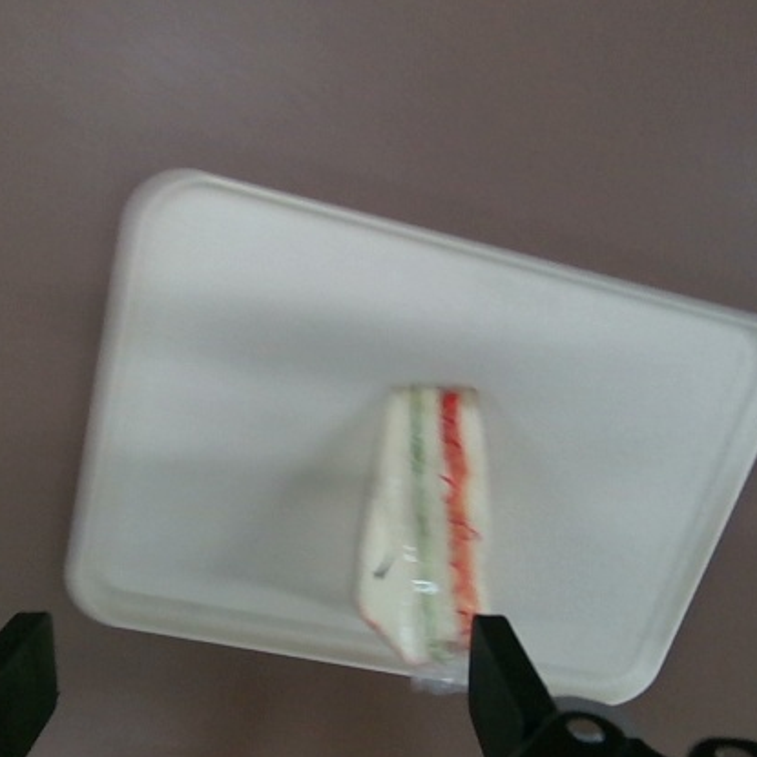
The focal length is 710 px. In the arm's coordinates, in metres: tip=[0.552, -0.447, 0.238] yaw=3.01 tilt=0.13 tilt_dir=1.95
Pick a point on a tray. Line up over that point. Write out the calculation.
Tray: at (243, 407)
Spot straight below the gripper: (268, 376)
Error right in the picture ≈ -0.015 m
Error up in the picture ≈ -0.017 m
Picture right, in the arm's axes = (cos(yaw), sin(yaw)) = (cos(3.01), sin(3.01)) = (-0.991, 0.131)
Picture up, in the arm's axes = (-sin(yaw), cos(yaw)) = (-0.131, -0.991)
Move = error right * picture right + error up * picture up = -0.015 * (-0.991, 0.131) + (-0.017) * (-0.131, -0.991) = (0.017, 0.015) m
Goal = tip + move = (0.552, -0.447) + (0.017, 0.015) = (0.569, -0.432) m
Distance to move = sqrt(0.017^2 + 0.015^2) = 0.023 m
Lined up before moving (within 0.02 m)? 0.023 >= 0.02, so no
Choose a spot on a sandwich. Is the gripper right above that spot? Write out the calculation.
Sandwich: at (427, 515)
Spot straight below the gripper: (268, 376)
Error right in the picture ≈ 0.076 m
Error up in the picture ≈ -0.058 m
Picture right, in the arm's axes = (cos(yaw), sin(yaw)) = (cos(3.01), sin(3.01)) = (-0.991, 0.131)
Picture up, in the arm's axes = (-sin(yaw), cos(yaw)) = (-0.131, -0.991)
Move = error right * picture right + error up * picture up = 0.076 * (-0.991, 0.131) + (-0.058) * (-0.131, -0.991) = (-0.068, 0.067) m
Goal = tip + move = (0.552, -0.447) + (-0.068, 0.067) = (0.484, -0.380) m
Distance to move = sqrt((-0.068)^2 + 0.067^2) = 0.095 m
Lined up (within 0.02 m)? 0.095 >= 0.02, so no
